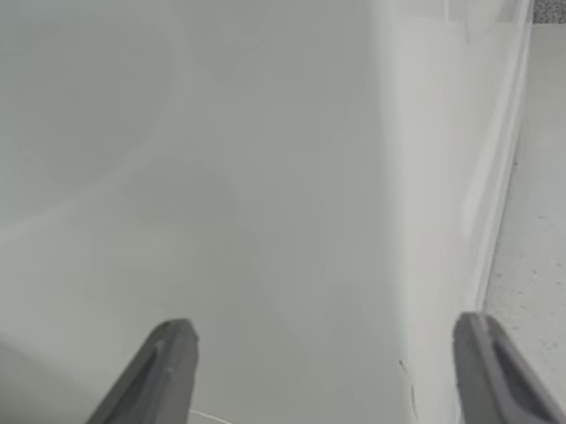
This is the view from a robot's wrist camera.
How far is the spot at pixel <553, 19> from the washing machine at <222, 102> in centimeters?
About 72.3 cm

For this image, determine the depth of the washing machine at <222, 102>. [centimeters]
About 16.1 cm

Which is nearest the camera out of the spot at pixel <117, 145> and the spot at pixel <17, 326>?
The spot at pixel <117, 145>

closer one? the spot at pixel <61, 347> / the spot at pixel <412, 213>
The spot at pixel <412, 213>

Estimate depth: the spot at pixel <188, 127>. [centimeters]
About 17.1 cm

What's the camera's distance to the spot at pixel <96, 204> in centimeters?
About 20.9 cm

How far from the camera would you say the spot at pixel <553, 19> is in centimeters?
About 76.8 cm

